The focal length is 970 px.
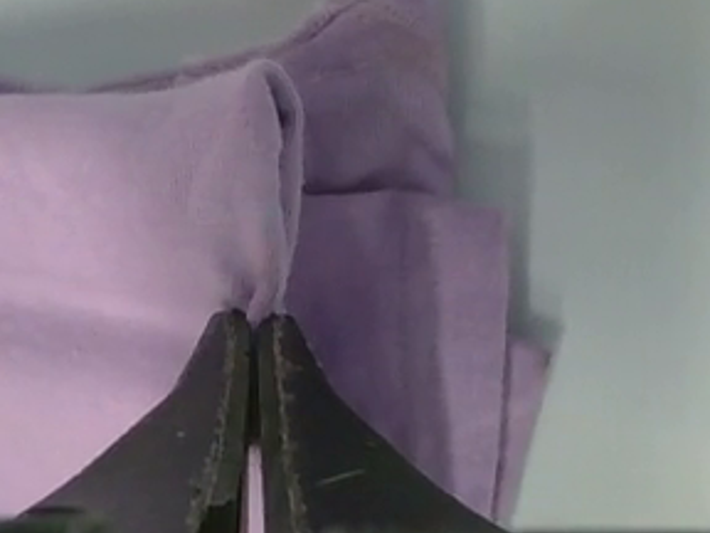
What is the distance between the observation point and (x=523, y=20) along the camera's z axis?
0.585 feet

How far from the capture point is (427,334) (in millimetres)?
189

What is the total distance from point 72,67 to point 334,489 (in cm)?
16.6

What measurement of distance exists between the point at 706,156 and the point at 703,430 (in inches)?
1.99

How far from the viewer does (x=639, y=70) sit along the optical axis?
0.173 metres

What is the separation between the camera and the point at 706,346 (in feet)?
0.588

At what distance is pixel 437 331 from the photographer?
0.189 meters

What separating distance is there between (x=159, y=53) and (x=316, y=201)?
5.7 centimetres

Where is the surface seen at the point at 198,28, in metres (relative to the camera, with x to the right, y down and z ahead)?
(-0.034, -0.051, 0.206)

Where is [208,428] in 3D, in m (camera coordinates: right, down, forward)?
(-0.017, 0.018, 0.107)

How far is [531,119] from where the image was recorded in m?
0.182

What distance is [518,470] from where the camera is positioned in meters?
0.197

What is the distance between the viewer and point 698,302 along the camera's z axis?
17.8 centimetres

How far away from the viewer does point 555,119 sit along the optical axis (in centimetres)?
18.0

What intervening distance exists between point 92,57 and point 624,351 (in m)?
0.133

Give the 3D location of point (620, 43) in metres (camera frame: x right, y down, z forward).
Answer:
(0.046, -0.039, 0.173)

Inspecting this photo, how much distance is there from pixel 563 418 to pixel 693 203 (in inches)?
1.91

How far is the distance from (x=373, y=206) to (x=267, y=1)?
0.050 m
